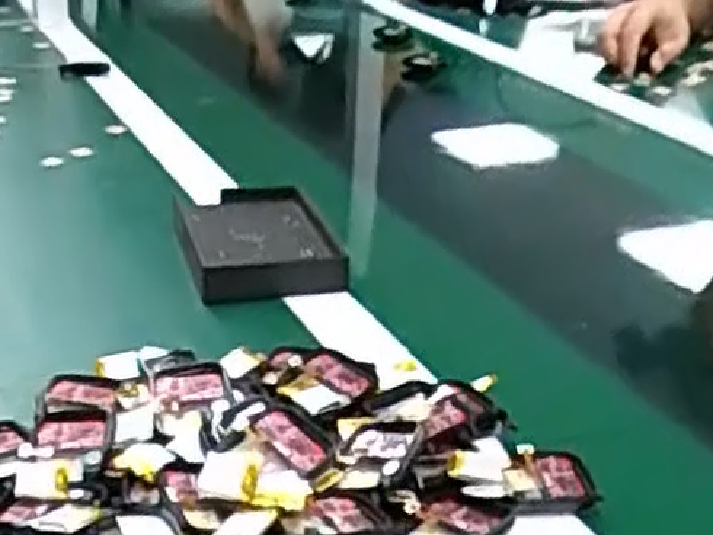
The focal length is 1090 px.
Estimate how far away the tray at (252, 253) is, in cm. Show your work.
Opposite edges: (181, 247), (341, 247)
Actual size ≈ 10.5 cm
Apparent size = 341 − 181 = 160 px
Depth = focal length × actual size ÷ apparent size = 1090 × 10.5 ÷ 160 = 71.5 cm
